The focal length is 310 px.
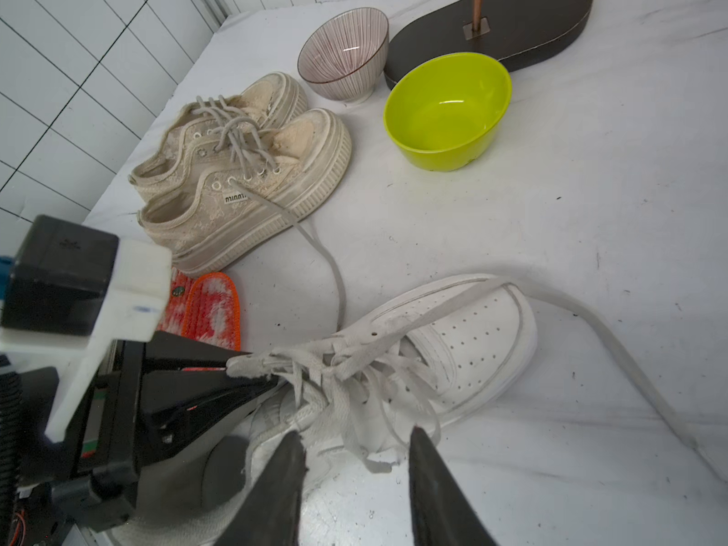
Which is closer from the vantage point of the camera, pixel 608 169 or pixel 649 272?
pixel 649 272

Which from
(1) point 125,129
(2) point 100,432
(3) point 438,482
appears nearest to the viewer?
(3) point 438,482

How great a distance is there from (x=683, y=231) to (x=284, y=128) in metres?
0.378

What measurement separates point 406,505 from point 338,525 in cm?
5.5

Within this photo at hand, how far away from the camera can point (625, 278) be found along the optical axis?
23.7 cm

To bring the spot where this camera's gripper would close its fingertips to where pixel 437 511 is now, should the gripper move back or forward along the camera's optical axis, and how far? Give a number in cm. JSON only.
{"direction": "back", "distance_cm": 3.0}

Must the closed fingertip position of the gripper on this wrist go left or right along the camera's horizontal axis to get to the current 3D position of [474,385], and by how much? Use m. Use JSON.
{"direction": "right", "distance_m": 0.074}

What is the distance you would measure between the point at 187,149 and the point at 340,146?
0.162 meters

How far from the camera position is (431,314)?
204mm

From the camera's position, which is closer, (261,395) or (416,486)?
(416,486)

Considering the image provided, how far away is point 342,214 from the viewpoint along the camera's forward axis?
34.5cm

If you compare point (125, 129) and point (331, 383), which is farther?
point (125, 129)

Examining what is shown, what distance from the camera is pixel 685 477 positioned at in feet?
0.615

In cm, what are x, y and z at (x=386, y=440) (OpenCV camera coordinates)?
(1.3, 9.5, 18.5)

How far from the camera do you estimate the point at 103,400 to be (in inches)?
5.87

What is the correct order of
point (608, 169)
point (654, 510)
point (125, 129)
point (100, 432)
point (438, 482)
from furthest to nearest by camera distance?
point (125, 129) > point (608, 169) > point (654, 510) > point (100, 432) > point (438, 482)

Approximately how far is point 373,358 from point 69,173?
2.211 feet

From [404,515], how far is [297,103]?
1.415ft

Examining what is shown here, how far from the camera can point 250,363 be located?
181 mm

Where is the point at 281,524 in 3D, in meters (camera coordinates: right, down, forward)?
(-0.019, 0.055, 0.070)

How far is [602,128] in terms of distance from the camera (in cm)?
29.1

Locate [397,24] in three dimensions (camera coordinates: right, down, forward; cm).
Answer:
(4.9, -34.7, 46.0)

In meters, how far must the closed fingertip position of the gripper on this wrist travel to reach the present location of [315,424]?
0.080

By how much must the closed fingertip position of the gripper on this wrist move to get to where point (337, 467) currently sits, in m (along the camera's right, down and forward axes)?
(-0.019, 0.095, 0.150)

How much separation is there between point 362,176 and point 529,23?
0.785 ft

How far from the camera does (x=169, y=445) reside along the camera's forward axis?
0.171 m

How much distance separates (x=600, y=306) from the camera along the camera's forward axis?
0.234m
